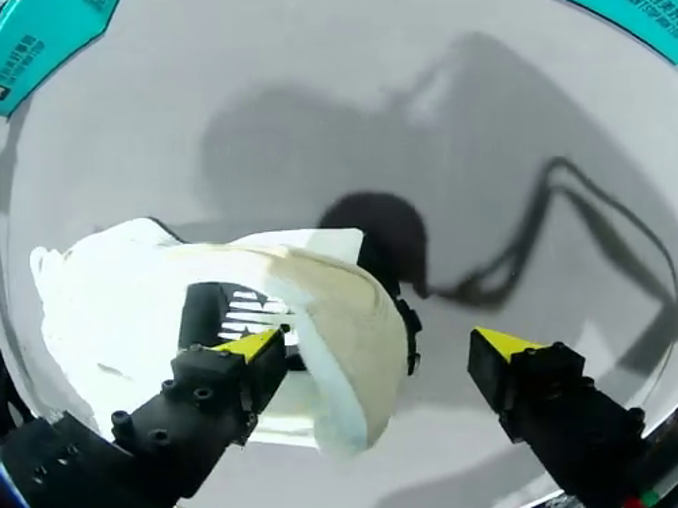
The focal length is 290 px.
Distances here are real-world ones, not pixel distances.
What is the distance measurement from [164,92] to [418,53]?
19.3 centimetres

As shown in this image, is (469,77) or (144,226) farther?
(144,226)

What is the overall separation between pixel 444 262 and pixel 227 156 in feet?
0.514

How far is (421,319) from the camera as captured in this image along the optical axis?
0.587 feet

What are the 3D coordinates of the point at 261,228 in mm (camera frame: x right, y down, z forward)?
(-50, -16, 178)

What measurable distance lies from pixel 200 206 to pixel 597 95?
33.4cm

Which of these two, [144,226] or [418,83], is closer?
[418,83]

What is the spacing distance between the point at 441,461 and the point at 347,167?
0.256 metres

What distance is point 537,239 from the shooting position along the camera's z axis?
0.544 ft

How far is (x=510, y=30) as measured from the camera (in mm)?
143

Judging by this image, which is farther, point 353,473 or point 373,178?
point 353,473

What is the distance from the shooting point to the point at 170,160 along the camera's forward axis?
0.176 m

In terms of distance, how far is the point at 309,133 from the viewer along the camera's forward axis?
0.167 meters

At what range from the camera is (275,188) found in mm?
173

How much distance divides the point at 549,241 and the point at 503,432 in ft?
0.570

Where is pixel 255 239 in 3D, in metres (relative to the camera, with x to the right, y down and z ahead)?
(-0.053, -0.009, 0.177)

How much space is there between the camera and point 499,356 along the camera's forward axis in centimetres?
7.9

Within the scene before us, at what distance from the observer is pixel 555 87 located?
14.7 cm

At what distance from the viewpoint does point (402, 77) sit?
157 mm

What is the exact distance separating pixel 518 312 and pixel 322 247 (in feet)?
0.475

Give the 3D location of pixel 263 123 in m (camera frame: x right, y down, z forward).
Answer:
(-0.051, -0.082, 0.168)
